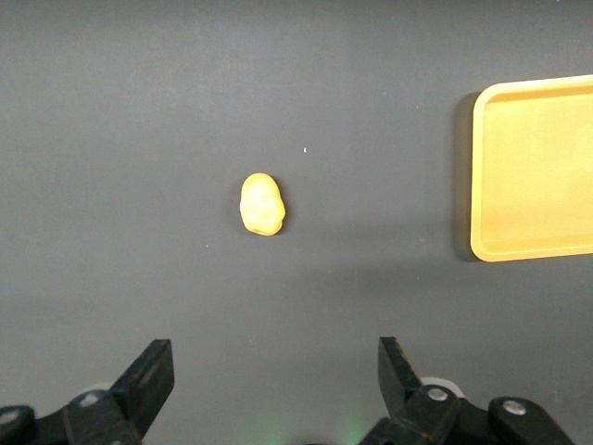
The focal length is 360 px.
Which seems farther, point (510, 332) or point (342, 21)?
point (510, 332)

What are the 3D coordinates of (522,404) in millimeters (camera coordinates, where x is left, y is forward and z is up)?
(-60, 96, -48)

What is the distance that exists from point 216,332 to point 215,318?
0.03 metres

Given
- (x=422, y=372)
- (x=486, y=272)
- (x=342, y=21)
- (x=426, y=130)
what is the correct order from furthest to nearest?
(x=422, y=372), (x=486, y=272), (x=426, y=130), (x=342, y=21)

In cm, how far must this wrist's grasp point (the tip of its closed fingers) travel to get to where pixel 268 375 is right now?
51.4

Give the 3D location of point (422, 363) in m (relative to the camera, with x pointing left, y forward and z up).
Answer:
(-0.216, 0.630, -0.242)

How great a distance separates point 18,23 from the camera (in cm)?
50.5

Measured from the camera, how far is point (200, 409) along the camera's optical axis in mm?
650

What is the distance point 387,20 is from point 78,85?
458 millimetres

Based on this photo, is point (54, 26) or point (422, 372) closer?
point (54, 26)

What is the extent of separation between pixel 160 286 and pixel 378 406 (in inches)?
17.39

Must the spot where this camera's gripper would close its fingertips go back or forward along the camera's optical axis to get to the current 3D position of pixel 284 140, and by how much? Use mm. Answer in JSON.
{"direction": "forward", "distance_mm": 378}

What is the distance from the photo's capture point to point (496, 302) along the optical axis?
1.978 ft

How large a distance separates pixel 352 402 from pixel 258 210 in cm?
39.7

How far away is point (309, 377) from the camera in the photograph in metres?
0.64

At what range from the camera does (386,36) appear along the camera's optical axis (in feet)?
1.67

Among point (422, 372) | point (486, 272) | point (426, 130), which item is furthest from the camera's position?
point (422, 372)

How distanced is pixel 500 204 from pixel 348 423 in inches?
18.35

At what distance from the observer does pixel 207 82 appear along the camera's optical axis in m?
0.52

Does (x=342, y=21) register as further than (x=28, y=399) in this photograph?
No

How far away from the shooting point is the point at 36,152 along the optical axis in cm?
54.5

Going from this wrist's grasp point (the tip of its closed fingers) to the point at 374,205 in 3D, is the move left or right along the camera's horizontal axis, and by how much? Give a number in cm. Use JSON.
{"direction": "right", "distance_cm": 12.9}

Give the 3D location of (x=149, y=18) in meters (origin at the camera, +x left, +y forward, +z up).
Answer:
(0.212, 0.503, 0.294)

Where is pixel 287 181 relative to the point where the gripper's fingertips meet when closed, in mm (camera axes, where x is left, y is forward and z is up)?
(8, 393, 132)

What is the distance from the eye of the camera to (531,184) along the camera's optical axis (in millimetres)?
553

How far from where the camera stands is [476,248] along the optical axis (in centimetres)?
55.7

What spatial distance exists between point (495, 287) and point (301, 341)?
0.34 m
